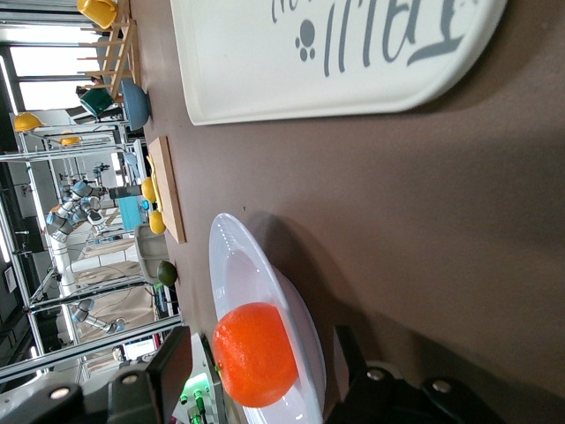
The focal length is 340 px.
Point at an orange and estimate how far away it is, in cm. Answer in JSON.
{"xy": [255, 353], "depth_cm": 21.7}
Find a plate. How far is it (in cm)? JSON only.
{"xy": [264, 264], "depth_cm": 19.2}
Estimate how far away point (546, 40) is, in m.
0.083
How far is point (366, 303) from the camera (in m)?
0.173
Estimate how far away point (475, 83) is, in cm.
10.1
